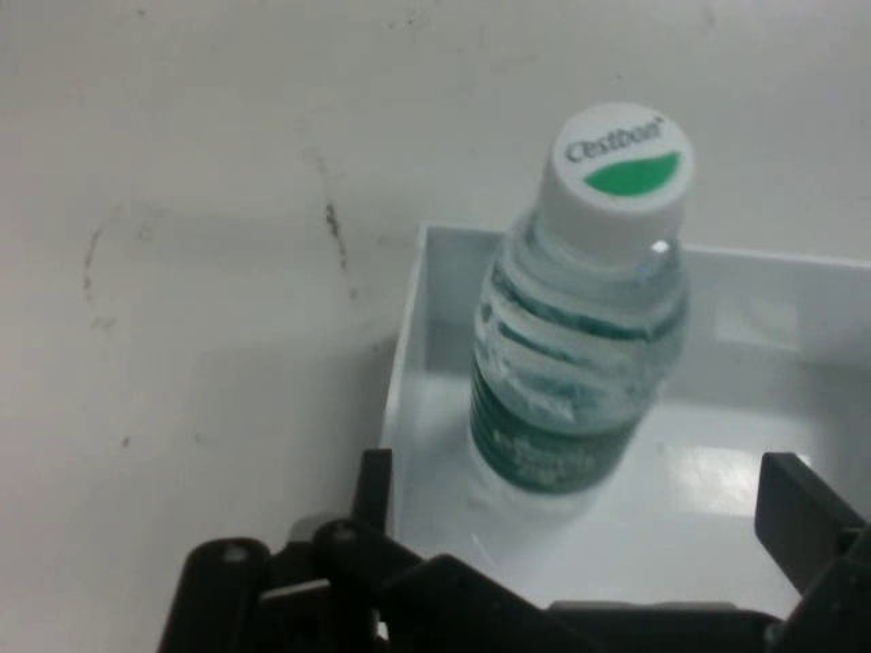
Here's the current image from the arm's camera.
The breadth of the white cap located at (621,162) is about 3 cm.
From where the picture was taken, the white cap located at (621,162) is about 20 cm away.
